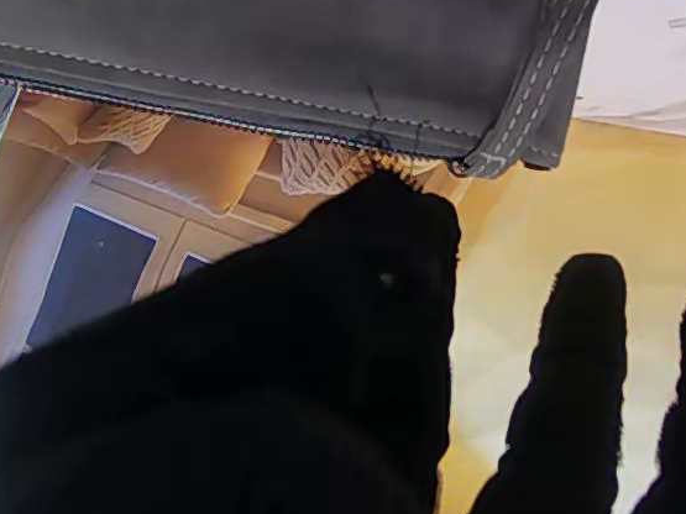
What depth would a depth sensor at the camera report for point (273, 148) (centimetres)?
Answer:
87.1
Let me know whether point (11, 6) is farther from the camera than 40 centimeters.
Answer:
Nope
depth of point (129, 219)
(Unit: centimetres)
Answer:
101.2
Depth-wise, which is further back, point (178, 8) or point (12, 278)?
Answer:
point (12, 278)
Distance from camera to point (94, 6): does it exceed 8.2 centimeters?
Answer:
Yep
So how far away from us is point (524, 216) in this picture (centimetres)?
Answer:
62.1
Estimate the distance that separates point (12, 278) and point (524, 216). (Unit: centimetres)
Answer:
87.1
